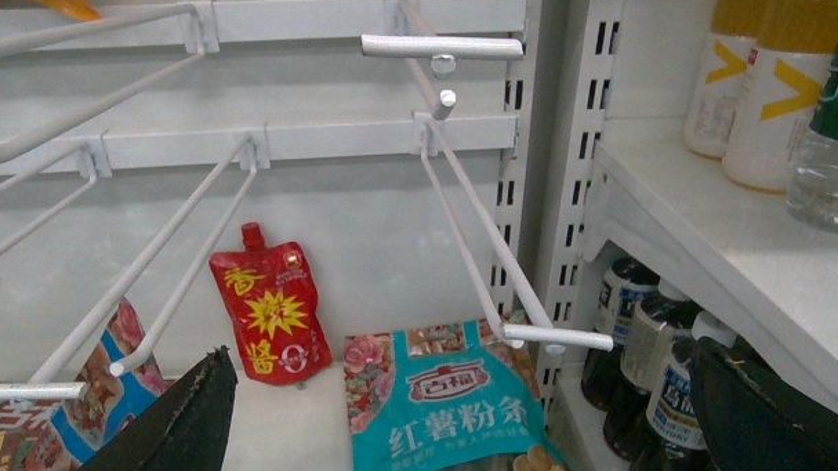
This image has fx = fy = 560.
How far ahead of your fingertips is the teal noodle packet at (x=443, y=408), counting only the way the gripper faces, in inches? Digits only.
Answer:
11.1
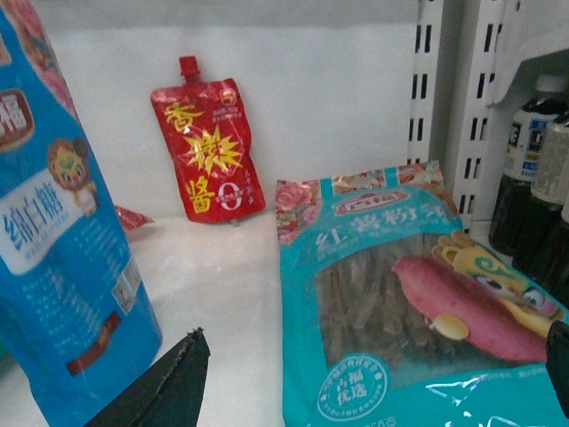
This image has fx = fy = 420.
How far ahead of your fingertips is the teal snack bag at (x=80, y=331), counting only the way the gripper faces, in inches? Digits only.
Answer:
3.8
